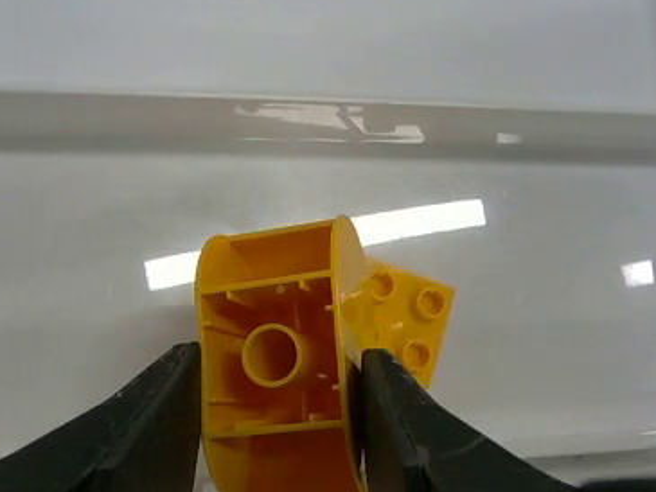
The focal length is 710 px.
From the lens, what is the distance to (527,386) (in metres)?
0.230

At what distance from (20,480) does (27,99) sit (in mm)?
137

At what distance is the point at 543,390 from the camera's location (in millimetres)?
231

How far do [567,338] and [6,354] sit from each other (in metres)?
0.177

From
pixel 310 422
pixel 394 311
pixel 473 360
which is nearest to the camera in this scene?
pixel 310 422

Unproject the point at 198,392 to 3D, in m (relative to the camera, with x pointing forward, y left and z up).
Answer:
(0.140, 0.026, -0.029)

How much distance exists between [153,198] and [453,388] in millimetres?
112

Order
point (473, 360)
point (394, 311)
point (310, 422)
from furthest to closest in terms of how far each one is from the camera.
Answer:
1. point (473, 360)
2. point (394, 311)
3. point (310, 422)

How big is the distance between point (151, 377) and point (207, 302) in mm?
28

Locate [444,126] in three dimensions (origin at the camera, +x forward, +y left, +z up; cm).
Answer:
(22.3, -3.6, 3.7)

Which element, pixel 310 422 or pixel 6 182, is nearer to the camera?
pixel 310 422

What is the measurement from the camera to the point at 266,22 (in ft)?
0.774

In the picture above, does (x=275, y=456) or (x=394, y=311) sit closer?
(x=275, y=456)

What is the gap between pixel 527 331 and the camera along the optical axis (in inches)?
9.20

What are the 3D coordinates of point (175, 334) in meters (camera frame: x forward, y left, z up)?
(0.209, 0.046, -0.027)

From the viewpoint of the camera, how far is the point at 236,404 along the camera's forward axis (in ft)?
0.468

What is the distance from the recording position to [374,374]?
0.128m

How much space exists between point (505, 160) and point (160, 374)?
0.159 metres

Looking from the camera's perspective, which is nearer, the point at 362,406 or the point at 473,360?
the point at 362,406

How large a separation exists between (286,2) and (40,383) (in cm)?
14.4

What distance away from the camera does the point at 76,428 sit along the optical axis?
0.097 m

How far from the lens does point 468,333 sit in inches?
9.01

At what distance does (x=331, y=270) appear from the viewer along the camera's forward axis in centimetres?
14.2
